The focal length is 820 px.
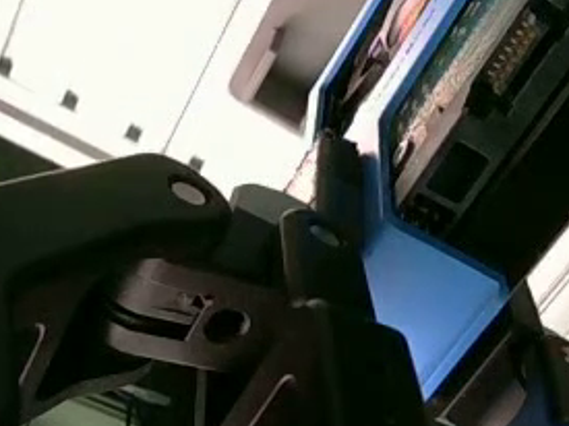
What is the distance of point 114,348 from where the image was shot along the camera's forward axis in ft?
0.362

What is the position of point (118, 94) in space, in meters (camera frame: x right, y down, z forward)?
(-0.094, -0.067, 0.485)

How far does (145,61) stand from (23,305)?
15.84 inches

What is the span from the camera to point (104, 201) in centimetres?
10.1

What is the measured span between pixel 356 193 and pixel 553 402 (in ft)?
0.164

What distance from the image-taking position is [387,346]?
0.306ft

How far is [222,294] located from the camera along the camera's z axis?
109mm

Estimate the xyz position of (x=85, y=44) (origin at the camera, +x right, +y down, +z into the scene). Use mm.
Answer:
(-109, -93, 474)

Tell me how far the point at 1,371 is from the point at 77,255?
0.86 inches

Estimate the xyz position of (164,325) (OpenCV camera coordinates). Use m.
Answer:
(-0.016, 0.015, 0.111)

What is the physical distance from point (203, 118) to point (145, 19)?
0.063m

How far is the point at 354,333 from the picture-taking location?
93mm

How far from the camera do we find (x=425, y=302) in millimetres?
132

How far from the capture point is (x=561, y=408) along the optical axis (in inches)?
4.31

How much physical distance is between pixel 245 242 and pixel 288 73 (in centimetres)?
35.6

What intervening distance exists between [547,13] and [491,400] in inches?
2.34

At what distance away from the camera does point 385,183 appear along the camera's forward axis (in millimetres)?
139

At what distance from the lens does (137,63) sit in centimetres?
47.6
